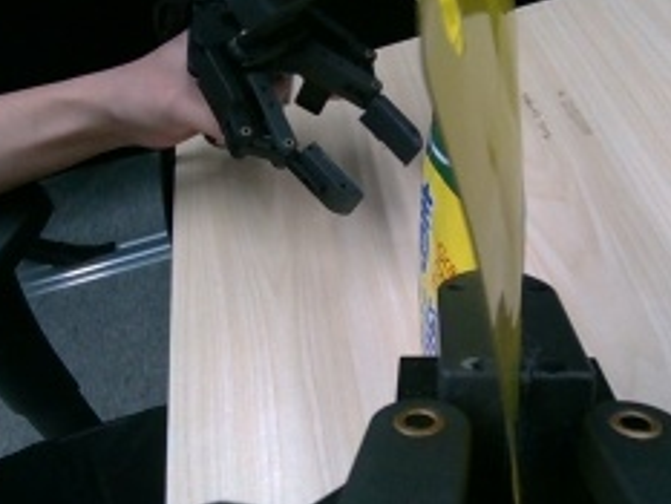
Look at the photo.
Q1. Say the depth of the surface at (142, 174). Tell me briefly.
A1. The depth of the surface at (142, 174) is 62.8 inches.

Q2. Report the depth value at the surface at (551, 165). Tell me briefly.
A2. The depth of the surface at (551, 165) is 15.5 inches.

Q3. What distance separates the surface at (21, 139) from the camera? Tell me briefly.
A3. In camera coordinates, the surface at (21, 139) has a depth of 17.1 inches.

